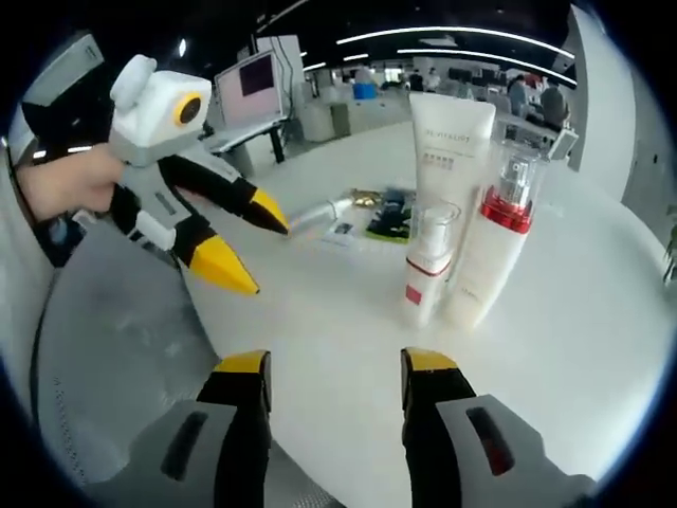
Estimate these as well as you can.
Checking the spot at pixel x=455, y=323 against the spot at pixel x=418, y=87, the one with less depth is the spot at pixel x=455, y=323.
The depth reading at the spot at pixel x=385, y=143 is 0.66 metres.
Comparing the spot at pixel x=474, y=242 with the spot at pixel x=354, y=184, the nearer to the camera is the spot at pixel x=474, y=242.
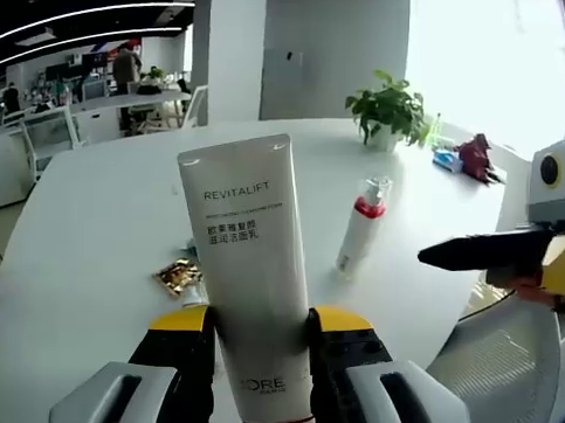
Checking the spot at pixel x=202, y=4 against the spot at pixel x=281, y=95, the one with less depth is the spot at pixel x=202, y=4.
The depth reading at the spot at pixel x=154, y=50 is 4.59 metres.
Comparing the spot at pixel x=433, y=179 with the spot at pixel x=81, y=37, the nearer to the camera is the spot at pixel x=433, y=179.
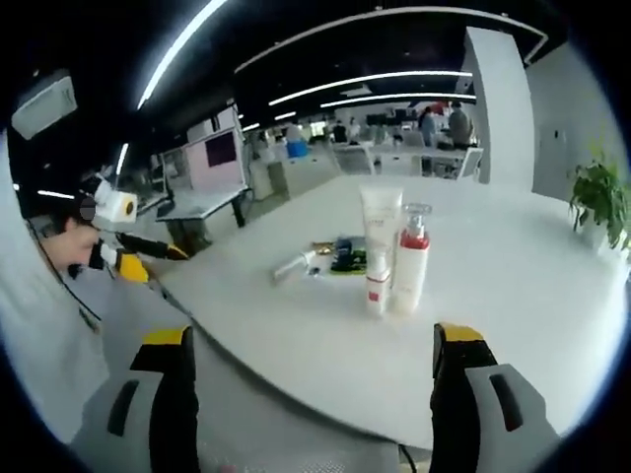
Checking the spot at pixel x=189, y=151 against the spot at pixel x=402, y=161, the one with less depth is the spot at pixel x=189, y=151.
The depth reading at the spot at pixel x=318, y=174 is 2.80 metres.
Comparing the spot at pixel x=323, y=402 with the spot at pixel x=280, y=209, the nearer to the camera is the spot at pixel x=323, y=402.
